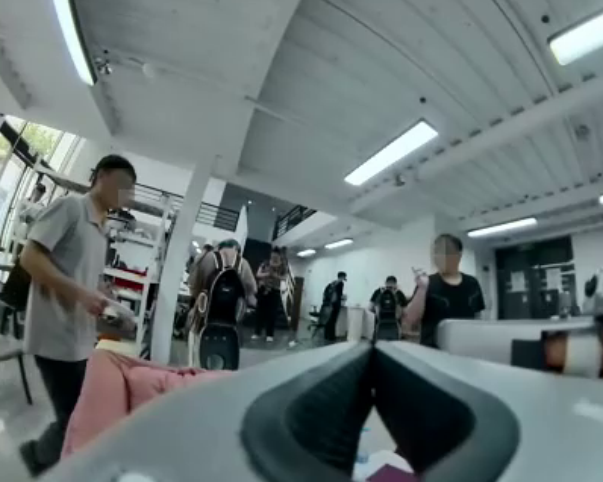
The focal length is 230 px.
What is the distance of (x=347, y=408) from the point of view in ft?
0.281

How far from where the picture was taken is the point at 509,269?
12.134ft

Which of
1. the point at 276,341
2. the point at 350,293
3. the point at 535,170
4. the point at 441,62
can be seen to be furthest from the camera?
the point at 350,293

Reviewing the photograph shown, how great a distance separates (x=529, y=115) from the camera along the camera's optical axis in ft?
3.932

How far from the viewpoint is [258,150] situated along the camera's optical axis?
2920mm

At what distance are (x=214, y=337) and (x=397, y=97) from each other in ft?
7.896

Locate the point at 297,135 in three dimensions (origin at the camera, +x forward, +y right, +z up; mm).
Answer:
(2484, -77, 1185)

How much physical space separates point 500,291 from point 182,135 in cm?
647.2

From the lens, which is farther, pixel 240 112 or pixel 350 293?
pixel 350 293

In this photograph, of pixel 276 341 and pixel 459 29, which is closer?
pixel 459 29

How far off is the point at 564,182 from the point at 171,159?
5561 mm

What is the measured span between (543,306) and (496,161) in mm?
3585

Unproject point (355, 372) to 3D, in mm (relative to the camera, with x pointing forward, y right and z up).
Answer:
(92, 21, -58)

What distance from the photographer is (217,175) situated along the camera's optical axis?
10.674 feet

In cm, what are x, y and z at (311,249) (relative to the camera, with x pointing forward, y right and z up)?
(530.4, 21.8, -19.2)

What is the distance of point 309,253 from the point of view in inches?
210.34

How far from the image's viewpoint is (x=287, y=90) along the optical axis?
1876mm

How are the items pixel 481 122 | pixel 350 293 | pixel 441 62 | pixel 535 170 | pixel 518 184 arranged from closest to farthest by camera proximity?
pixel 441 62 < pixel 481 122 < pixel 535 170 < pixel 518 184 < pixel 350 293

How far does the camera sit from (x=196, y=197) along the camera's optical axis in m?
3.080

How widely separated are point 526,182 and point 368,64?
2.776 m

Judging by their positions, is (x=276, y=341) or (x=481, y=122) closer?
(x=481, y=122)

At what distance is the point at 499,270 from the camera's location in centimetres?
389.7

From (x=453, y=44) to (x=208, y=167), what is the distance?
316.5 centimetres
